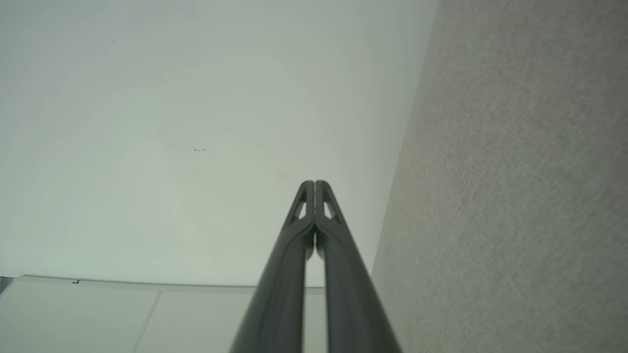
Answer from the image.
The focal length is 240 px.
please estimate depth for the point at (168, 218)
It's about 32.1 in away.
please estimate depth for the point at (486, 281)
It's about 7.0 in away.
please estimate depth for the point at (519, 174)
It's about 5.8 in away.
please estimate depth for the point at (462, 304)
It's about 8.0 in away.
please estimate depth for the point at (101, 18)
It's about 19.3 in away.
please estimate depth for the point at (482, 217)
It's about 7.1 in away.
